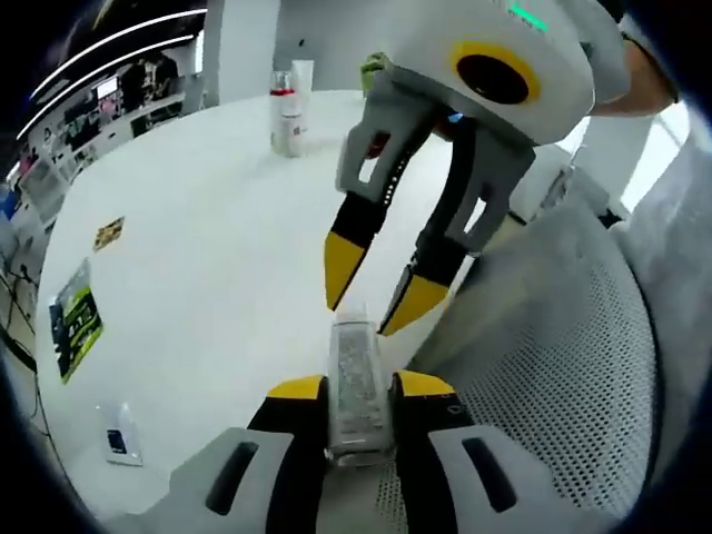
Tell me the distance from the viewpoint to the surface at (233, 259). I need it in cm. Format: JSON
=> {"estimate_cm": 22.0}
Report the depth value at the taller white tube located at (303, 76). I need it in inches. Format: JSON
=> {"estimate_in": 12.6}
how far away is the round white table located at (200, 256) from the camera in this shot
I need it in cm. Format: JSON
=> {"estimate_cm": 21.4}
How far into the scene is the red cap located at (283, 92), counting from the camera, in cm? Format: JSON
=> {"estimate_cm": 30.7}
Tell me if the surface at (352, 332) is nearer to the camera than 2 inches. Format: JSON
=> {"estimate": false}
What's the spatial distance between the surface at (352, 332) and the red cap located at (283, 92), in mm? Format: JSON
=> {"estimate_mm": 398}
